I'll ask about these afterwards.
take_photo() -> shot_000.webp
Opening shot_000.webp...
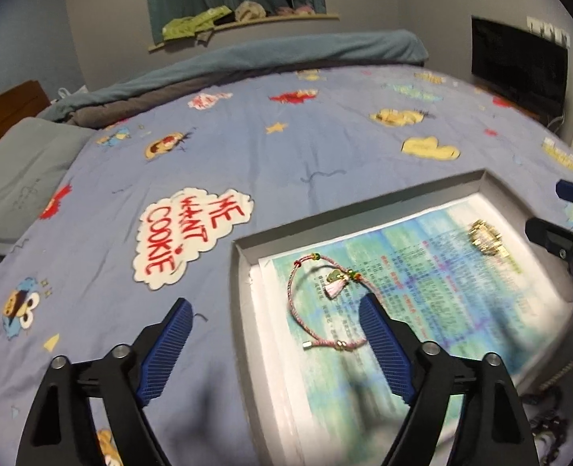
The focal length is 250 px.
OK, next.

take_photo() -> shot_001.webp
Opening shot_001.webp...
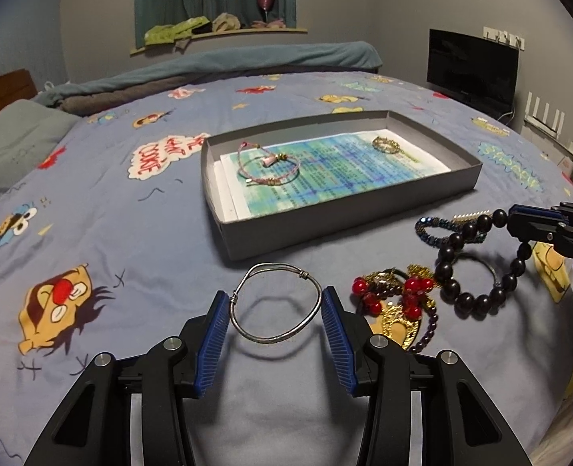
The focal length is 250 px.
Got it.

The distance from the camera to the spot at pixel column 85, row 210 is 23.3 cm.
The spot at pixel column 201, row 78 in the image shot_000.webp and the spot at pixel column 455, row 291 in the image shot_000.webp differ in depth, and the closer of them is the spot at pixel column 455, row 291 in the image shot_000.webp.
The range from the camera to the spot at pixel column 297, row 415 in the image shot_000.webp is 12.6 cm.
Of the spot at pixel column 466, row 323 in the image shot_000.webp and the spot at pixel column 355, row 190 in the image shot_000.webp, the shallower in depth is the spot at pixel column 466, row 323 in the image shot_000.webp.
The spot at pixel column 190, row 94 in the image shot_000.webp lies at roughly 79.1 cm from the camera.
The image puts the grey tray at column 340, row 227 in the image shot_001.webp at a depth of 18.6 cm.
